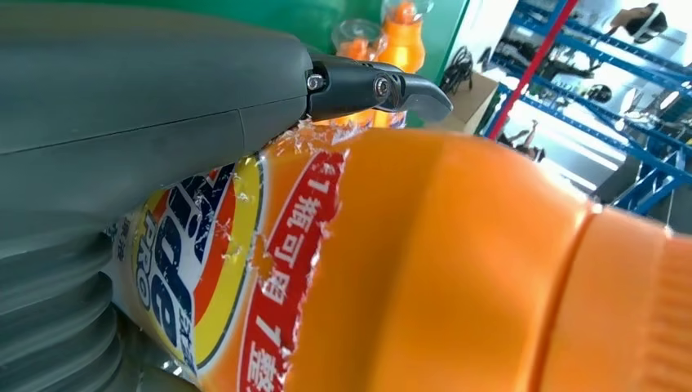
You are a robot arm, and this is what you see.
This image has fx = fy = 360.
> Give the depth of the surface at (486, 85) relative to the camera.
Around 0.883 meters.
